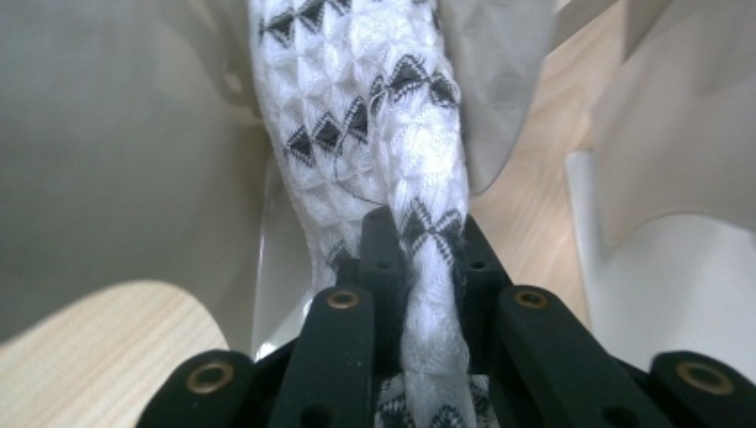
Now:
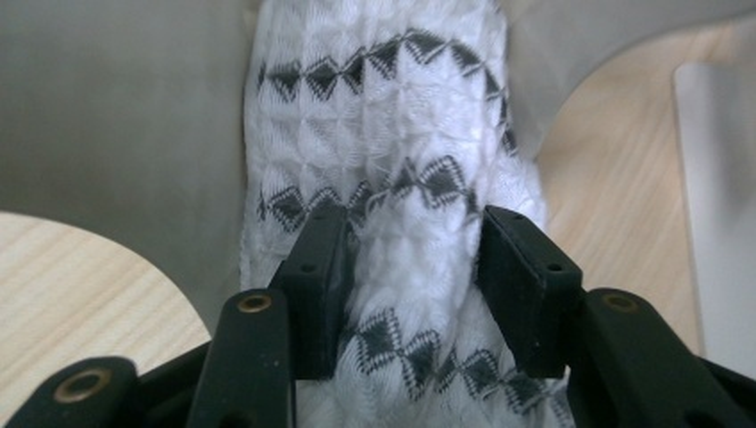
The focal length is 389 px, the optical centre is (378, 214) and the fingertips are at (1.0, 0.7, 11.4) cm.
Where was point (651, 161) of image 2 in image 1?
[542, 217]
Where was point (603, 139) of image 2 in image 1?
[508, 200]
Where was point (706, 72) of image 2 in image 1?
[587, 160]
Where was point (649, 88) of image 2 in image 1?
[543, 161]
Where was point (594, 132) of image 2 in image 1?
[502, 195]
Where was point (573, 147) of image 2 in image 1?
[487, 206]
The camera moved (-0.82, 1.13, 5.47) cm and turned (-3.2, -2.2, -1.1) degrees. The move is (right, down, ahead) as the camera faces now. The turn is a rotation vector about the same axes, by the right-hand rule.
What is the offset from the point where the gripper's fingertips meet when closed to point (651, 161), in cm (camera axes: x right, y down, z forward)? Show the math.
Match in image 1: (542, 217)
Lens distortion: small
Corrected for the turn = (542, 217) rotated by (3.2, 2.2, 1.1) degrees = (560, 198)
Parallax in x = 560 - 651 = -91 px
Pixels from centre = 560 - 378 = 182 px
Depth = (focal length × move right - pixels from centre × move ahead) / parallax = (389 × (-0.82) - 182 × 5.47) / (-91) = (-318.98 - 995.54) / (-91) = -1314.52 / (-91) = 14.4 cm
Right of the camera = (x - centre x) × depth / focal length = (651 - 378) × 14.4 / 389 = 10.1 cm
Down from the camera = (y - centre y) × depth / focal length = (161 - 214) × 14.4 / 389 = -2.0 cm
From the fingertips = (right, down, depth) - fingertips = (10.1, -2.0, 14.4) - (1.0, 0.7, 11.4) = (9.1, -2.7, 3.0) cm
Is that point where the fingertips would close? no
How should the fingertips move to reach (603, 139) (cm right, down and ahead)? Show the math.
Match in image 1: (508, 200)
Lens distortion: small
Corrected for the turn = (508, 200) rotated by (3.2, 2.2, 1.1) degrees = (526, 181)
Parallax in x = 526 - 603 = -77 px
Pixels from centre = 526 - 378 = 148 px
Depth = (focal length × move right - pixels from centre × move ahead) / parallax = (389 × (-0.82) - 148 × 5.47) / (-77) = (-318.98 - 809.56) / (-77) = -1128.54 / (-77) = 14.7 cm
Right of the camera = (x - centre x) × depth / focal length = (603 - 378) × 14.7 / 389 = 8.5 cm
Down from the camera = (y - centre y) × depth / focal length = (139 - 214) × 14.7 / 389 = -2.8 cm
From the fingertips = (right, down, depth) - fingertips = (8.5, -2.8, 14.7) - (1.0, 0.7, 11.4) = (7.5, -3.5, 3.3) cm
Is that point where the fingertips would close? no
